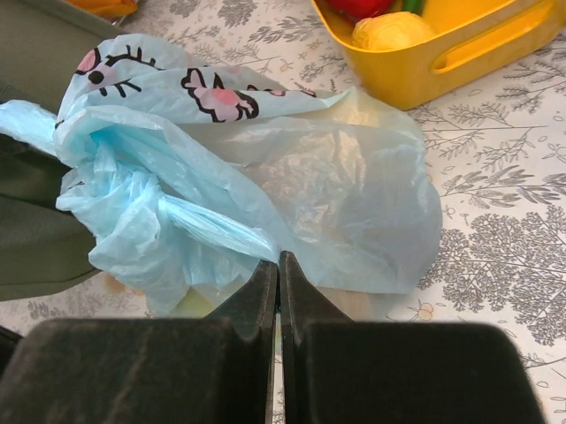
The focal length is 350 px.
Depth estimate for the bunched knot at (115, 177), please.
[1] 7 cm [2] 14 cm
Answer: 2
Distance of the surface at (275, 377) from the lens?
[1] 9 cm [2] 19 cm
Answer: 1
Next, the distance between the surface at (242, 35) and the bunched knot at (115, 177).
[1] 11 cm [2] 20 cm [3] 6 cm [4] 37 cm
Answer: 4
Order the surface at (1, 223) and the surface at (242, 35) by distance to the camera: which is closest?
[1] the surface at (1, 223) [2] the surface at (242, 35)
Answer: 1
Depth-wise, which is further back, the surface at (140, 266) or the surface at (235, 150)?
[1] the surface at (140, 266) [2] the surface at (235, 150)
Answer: 2
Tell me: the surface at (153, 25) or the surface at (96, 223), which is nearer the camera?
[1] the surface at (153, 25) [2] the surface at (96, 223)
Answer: 2
